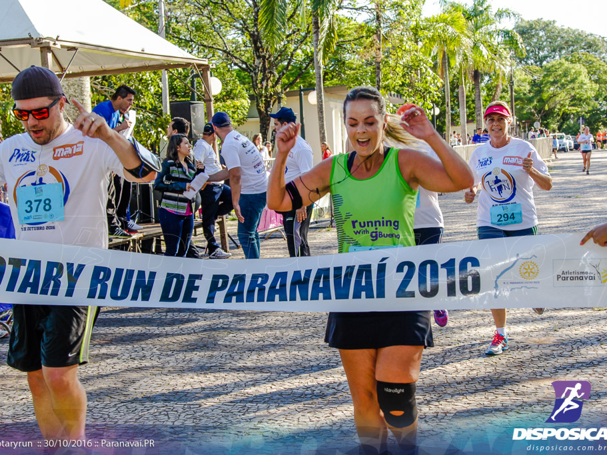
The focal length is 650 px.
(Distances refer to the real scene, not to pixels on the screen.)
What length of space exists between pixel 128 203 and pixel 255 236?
10.1 feet

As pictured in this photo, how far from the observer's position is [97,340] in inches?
256

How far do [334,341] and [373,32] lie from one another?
81.9ft

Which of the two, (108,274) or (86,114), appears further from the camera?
(108,274)

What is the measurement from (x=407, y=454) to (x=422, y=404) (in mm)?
1147

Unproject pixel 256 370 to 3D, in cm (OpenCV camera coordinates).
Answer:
(-38, 116, 531)

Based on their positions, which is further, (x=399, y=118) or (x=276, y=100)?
(x=276, y=100)

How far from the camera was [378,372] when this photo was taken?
308 cm

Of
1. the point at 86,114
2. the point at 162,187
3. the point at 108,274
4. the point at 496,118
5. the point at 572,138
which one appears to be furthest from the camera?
the point at 572,138

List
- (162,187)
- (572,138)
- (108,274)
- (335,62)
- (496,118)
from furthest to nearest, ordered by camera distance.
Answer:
(572,138) > (335,62) > (162,187) > (496,118) > (108,274)

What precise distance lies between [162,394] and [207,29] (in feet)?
86.1

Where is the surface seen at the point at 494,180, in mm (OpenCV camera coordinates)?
(1627, -398, 5599)

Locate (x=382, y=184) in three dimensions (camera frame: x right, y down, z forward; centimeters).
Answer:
(38, -21, 318)

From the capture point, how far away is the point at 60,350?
128 inches

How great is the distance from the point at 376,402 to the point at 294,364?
2.26 m

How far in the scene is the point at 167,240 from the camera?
854cm

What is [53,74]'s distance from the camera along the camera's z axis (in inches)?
134

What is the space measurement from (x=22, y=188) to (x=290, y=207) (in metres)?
1.41

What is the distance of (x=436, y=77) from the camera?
113ft

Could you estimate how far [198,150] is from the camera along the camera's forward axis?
9780 millimetres

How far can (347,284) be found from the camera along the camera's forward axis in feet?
11.7

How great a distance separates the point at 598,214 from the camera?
13.7 meters
